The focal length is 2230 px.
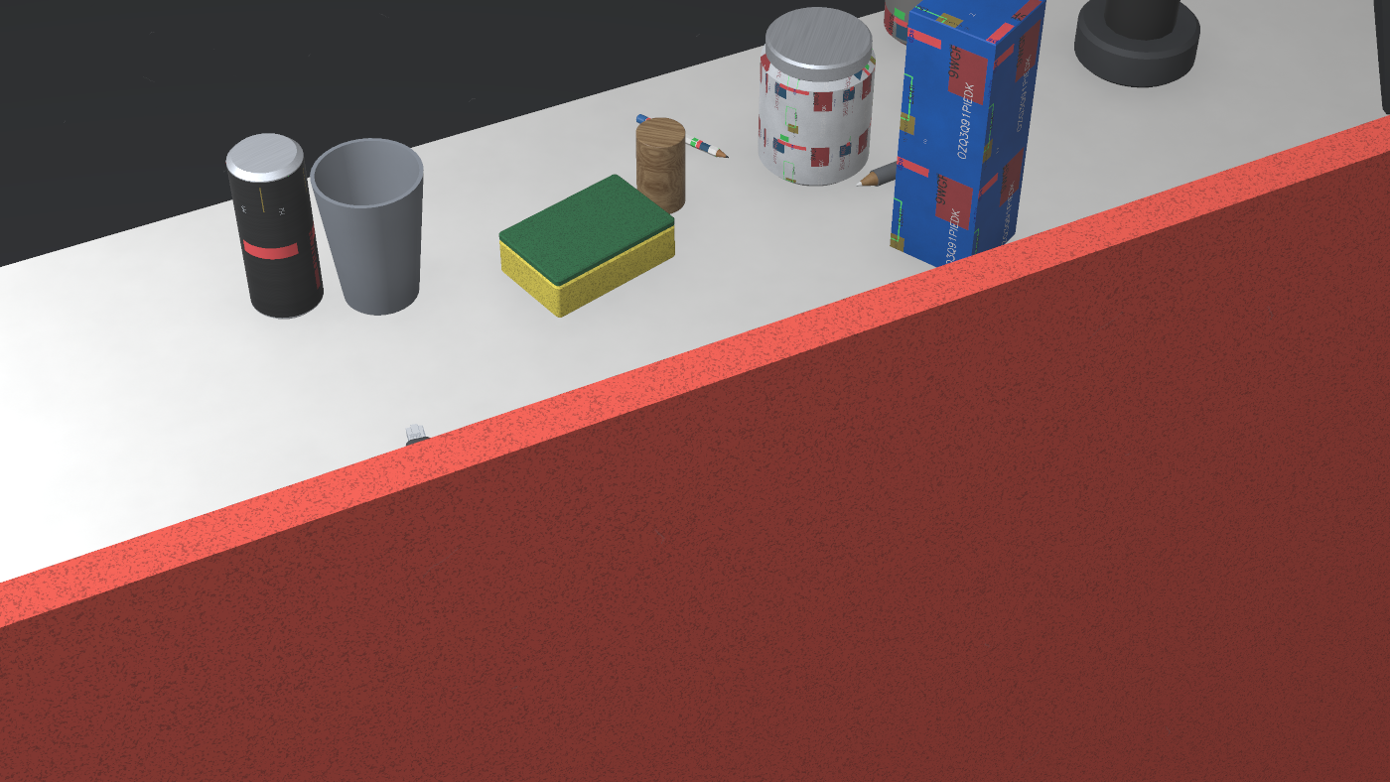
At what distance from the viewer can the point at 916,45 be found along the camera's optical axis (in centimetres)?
154.2

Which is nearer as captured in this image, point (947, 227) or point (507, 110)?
point (947, 227)

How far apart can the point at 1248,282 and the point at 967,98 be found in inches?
23.91

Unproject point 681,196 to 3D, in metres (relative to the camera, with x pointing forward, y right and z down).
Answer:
(1.699, -0.010, -0.148)

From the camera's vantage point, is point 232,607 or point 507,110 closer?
point 232,607

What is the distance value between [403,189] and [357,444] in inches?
7.89

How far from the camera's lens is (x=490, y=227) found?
5.543ft

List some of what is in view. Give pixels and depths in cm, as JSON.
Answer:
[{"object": "box", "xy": [964, 125], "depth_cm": 155.8}, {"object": "cylinder", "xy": [661, 162], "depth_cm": 166.5}]

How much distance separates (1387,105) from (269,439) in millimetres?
800

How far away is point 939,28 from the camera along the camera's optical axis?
152.1 centimetres

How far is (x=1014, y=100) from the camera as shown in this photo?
1.569m

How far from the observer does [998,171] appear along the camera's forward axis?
5.252ft

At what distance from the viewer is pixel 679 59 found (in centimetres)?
321.7

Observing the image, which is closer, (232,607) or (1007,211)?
(232,607)

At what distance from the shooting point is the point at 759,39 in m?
3.254

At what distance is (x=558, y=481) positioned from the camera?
83.4cm

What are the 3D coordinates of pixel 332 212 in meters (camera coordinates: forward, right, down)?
(1.546, -0.252, -0.124)

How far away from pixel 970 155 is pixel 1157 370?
623 mm
